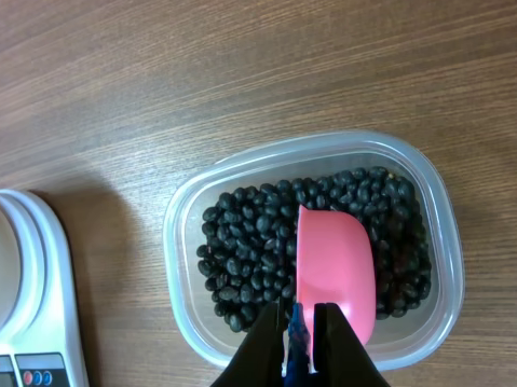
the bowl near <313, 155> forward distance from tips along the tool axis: 10.0 cm.
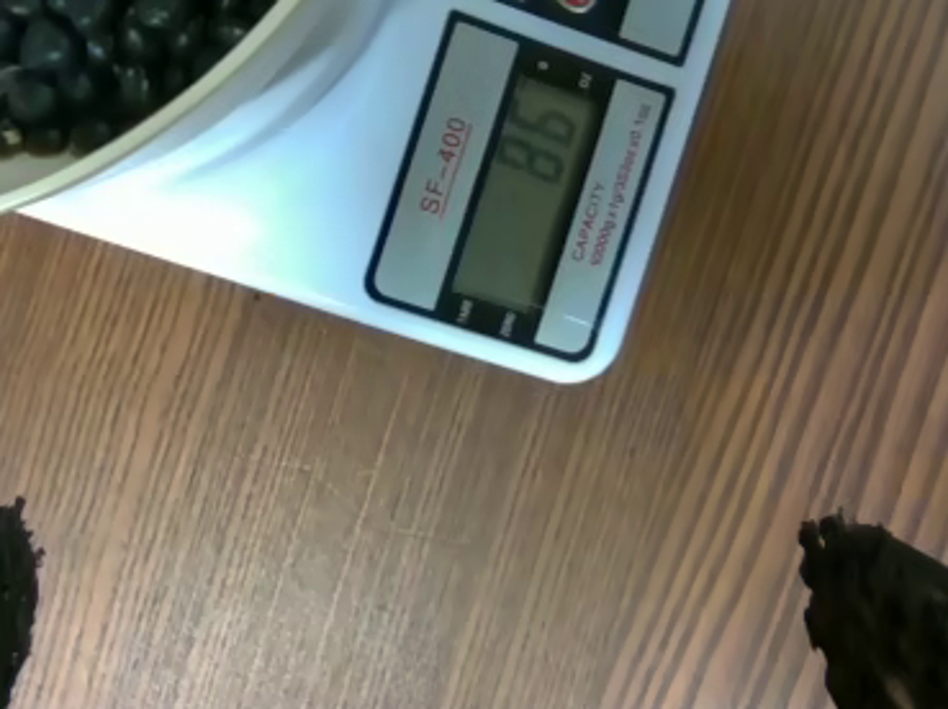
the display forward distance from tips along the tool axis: 11.4 cm.
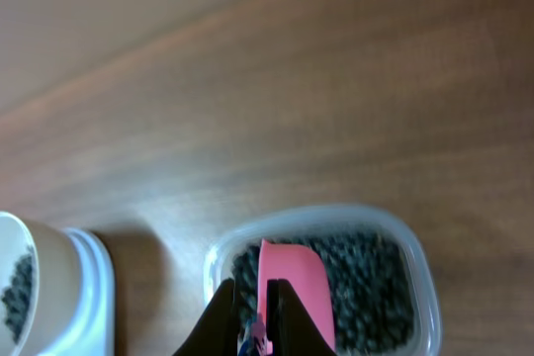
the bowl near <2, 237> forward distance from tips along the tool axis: 24.4 cm.
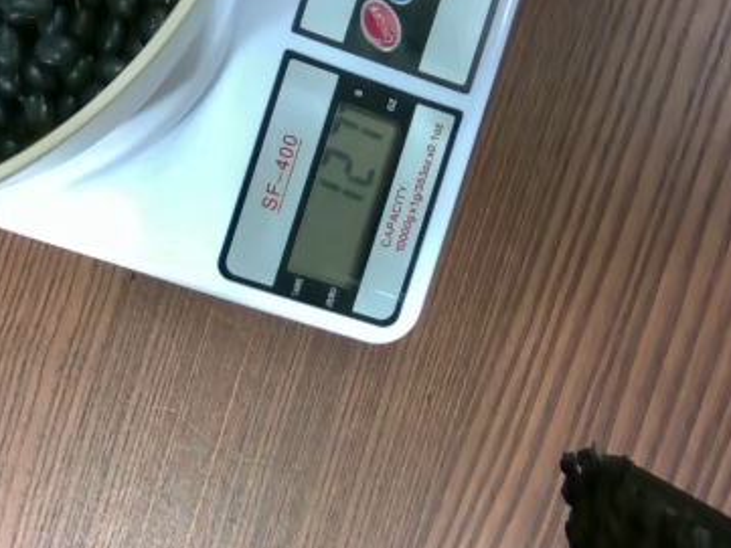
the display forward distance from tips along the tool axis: 10.7 cm.
